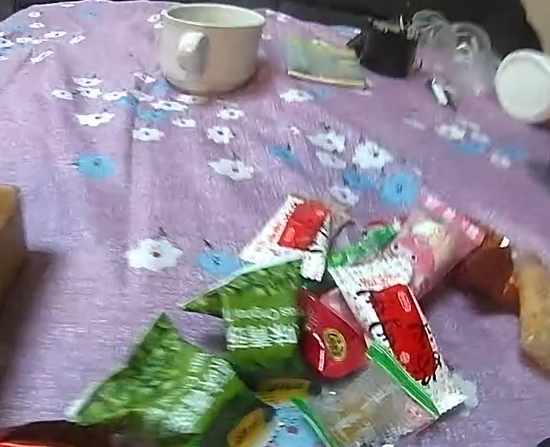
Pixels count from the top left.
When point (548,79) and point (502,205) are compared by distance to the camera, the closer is point (502,205).
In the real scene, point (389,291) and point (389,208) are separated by 110 mm, point to point.
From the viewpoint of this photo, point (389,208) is 297 mm away.
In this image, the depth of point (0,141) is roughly 291 mm.
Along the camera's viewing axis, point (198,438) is 134 mm out.
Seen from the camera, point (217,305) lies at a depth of 172 mm.
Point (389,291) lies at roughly 197 mm from the camera.
